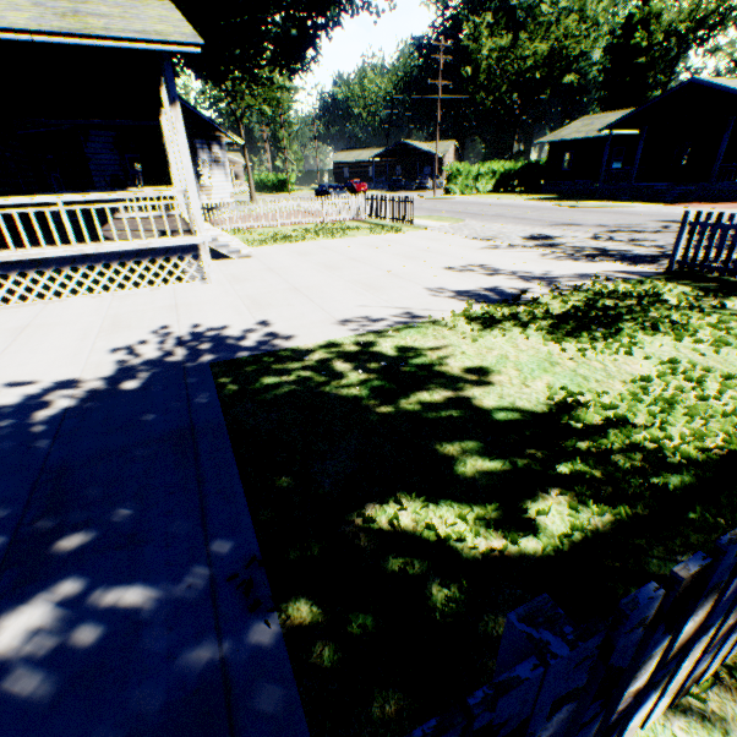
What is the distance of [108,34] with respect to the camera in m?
6.78

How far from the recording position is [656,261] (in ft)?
32.8

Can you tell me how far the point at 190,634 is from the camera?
6.90 ft

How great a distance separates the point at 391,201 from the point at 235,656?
19941 mm

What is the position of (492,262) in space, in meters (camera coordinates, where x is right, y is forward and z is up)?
(3.34, 10.69, 2.86)

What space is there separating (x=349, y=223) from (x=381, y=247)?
821 centimetres

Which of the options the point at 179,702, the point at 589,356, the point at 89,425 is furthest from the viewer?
the point at 589,356

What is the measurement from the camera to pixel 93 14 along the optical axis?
7.95 meters

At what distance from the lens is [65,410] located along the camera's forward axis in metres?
4.28

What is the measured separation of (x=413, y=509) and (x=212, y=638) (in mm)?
1463

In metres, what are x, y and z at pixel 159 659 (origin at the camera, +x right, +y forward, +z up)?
(-1.09, 1.99, -1.52)

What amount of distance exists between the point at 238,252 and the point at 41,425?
9.33m

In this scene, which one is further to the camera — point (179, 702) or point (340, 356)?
point (340, 356)

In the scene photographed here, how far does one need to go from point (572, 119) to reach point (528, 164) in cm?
5483

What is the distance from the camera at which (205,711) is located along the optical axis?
1.79 metres

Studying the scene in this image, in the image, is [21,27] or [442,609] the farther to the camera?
[21,27]

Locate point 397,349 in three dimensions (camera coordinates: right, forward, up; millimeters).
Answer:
(402, 5571, 272)

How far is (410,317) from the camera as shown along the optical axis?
6.79 metres

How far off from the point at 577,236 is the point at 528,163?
34.6 metres

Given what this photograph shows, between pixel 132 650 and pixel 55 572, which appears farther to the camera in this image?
pixel 55 572

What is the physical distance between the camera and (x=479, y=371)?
16.0 ft

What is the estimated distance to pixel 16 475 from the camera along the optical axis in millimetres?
3324

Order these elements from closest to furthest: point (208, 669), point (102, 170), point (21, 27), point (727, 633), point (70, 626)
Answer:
point (727, 633) < point (208, 669) < point (70, 626) < point (21, 27) < point (102, 170)
